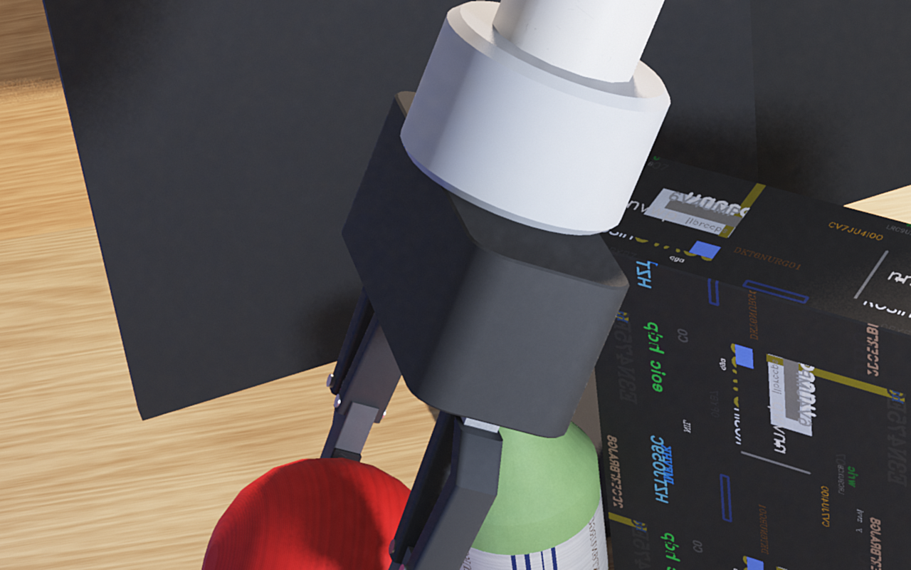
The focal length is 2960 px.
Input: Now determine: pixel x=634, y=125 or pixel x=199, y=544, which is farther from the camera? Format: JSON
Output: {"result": "pixel x=199, y=544"}
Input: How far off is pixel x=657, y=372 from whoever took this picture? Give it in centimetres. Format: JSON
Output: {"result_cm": 112.5}
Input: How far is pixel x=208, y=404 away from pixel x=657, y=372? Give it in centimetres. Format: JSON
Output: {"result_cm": 32.7}
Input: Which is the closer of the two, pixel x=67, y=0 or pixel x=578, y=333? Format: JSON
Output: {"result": "pixel x=578, y=333"}
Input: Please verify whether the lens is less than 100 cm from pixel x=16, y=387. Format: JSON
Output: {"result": false}
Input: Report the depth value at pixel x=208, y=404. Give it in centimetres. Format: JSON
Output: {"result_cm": 138.8}
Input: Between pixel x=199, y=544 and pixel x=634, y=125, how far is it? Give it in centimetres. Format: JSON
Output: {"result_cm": 51.6}
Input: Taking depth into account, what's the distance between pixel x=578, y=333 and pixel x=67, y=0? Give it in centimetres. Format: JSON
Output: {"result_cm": 36.7}
